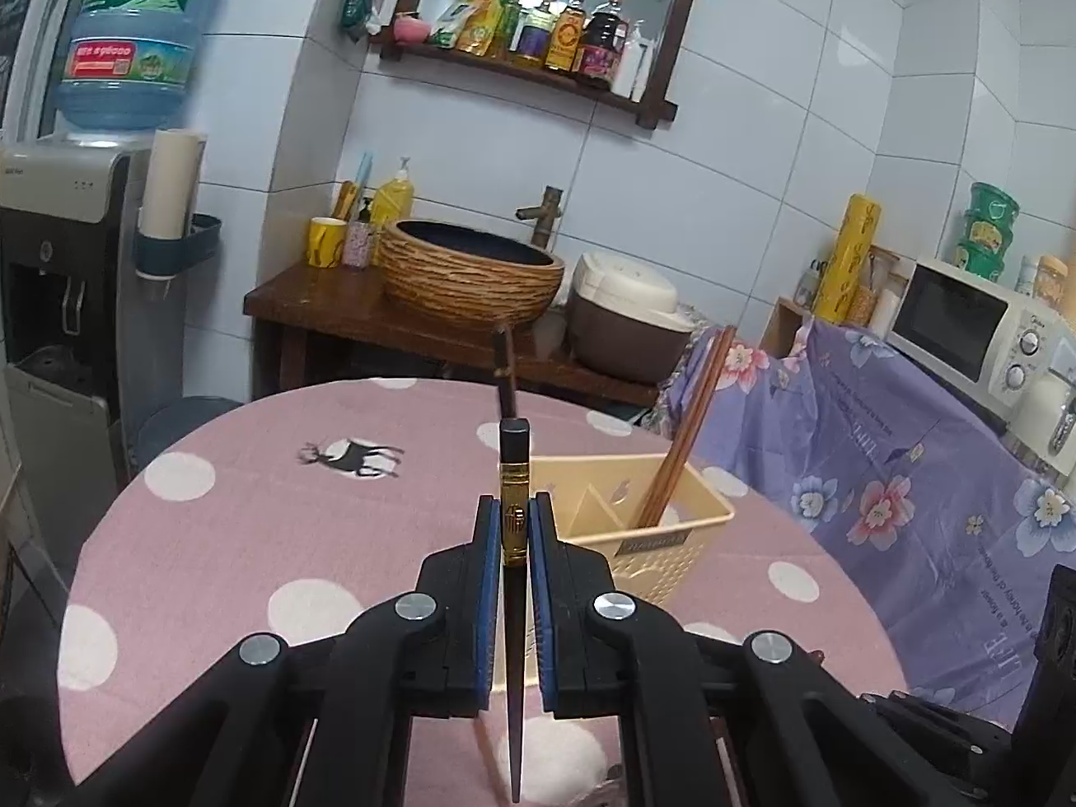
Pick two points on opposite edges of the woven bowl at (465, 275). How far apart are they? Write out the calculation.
Real span ≈ 34.0 cm
Opposite edges: (380, 255), (554, 296)
Apparent span = √((554 - 380)² + (296 - 255)²) = 179 px
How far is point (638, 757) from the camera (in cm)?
5.1
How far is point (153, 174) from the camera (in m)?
0.57
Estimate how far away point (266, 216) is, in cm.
83.1
